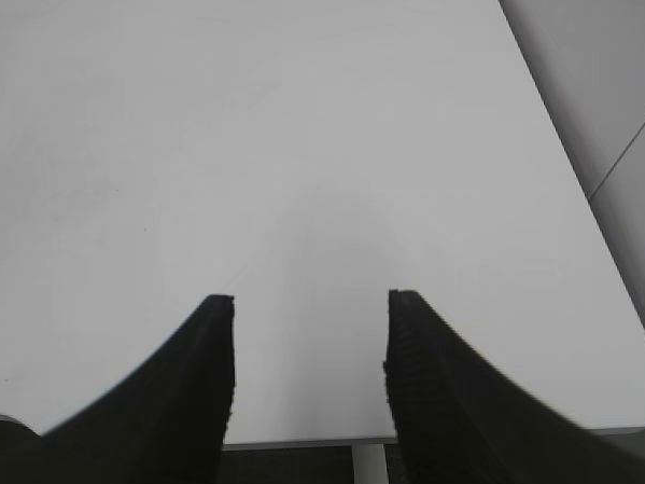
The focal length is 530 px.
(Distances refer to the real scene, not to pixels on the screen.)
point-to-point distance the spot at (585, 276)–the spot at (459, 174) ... 13.0 centimeters
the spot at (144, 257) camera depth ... 39.7 centimeters
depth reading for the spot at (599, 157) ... 47.9 centimeters
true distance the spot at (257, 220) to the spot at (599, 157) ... 31.2 centimeters
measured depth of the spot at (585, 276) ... 41.5 centimeters
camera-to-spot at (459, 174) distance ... 46.6 centimeters
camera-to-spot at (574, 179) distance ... 47.2 centimeters
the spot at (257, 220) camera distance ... 42.3 centimeters
